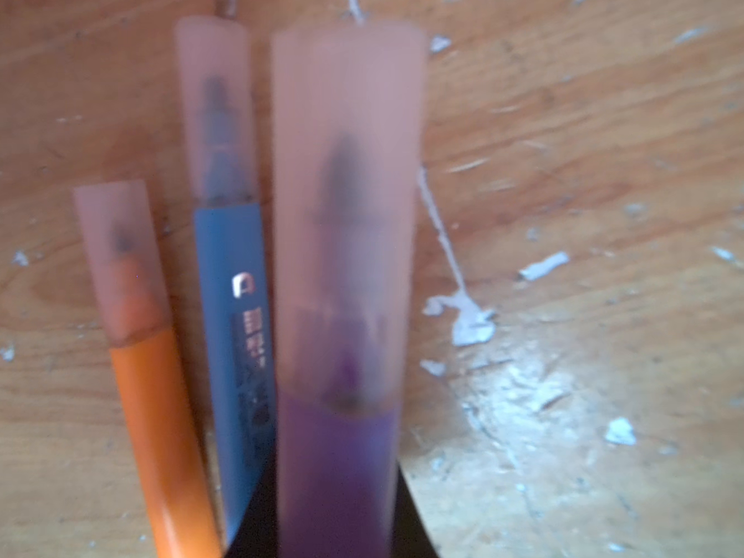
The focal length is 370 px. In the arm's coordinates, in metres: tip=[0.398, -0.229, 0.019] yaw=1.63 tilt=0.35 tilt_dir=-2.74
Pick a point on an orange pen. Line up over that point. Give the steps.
Orange pen: at (133, 291)
Spot straight below the gripper: (321, 425)
Error right in the picture ≈ -0.045 m
Error up in the picture ≈ 0.037 m
Picture right, in the arm's axes = (cos(yaw), sin(yaw)) = (cos(1.63), sin(1.63)) = (-0.059, 0.998)
Picture up, in the arm's axes = (-sin(yaw), cos(yaw)) = (-0.998, -0.059)
Move = error right · picture right + error up · picture up = -0.045 · (-0.059, 0.998) + 0.037 · (-0.998, -0.059) = (-0.034, -0.047) m
Goal = tip + move = (0.398, -0.229) + (-0.034, -0.047) = (0.364, -0.276) m
Length of the move = √((-0.034)² + (-0.047)²) = 0.058 m
Already lined up (within 0.02 m)? 0.058 ≥ 0.02, so no
